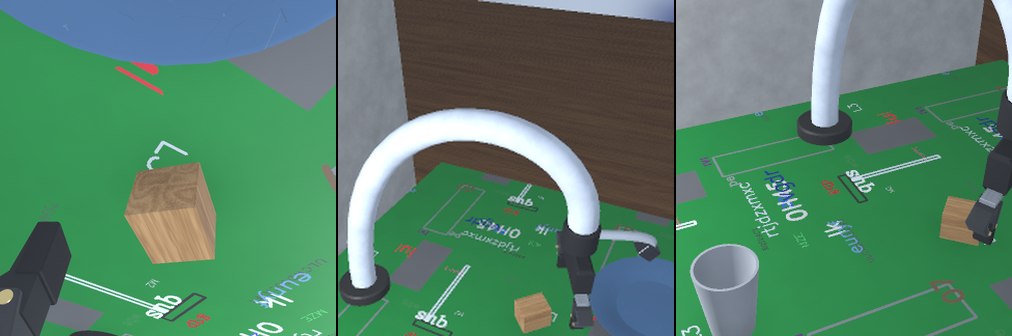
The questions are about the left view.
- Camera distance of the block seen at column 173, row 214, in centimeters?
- ~17.8 cm
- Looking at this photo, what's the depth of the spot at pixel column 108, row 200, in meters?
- ~0.235 m
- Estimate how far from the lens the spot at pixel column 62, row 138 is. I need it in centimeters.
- ~20.2 cm
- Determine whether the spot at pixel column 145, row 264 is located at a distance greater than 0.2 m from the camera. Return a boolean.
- true
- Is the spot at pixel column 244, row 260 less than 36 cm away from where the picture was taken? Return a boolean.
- true
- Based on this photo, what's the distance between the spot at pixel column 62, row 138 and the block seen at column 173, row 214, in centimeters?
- ~8.4 cm
